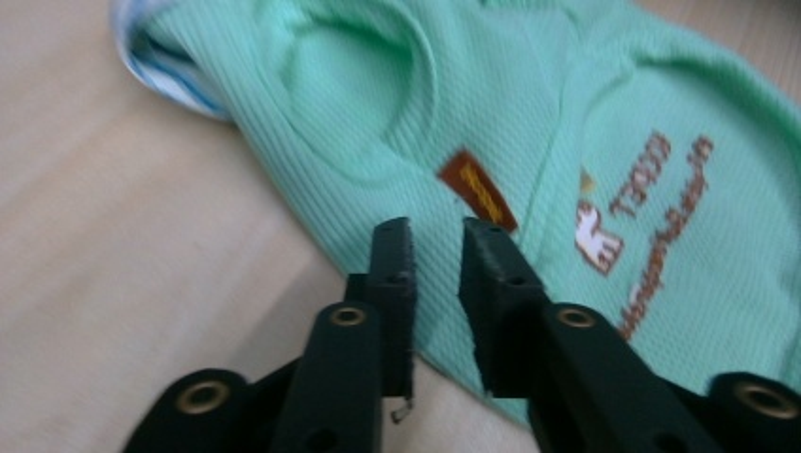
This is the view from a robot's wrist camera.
The object referred to as the orange label located at <478, 189> is roughly 2.7 cm long.
Between the orange label located at <478, 189> and the green cloth located at <567, 114>, the one more in the foreground is the orange label.
The green cloth located at <567, 114> lies at a distance from the orange label located at <478, 189> of about 5.3 cm.
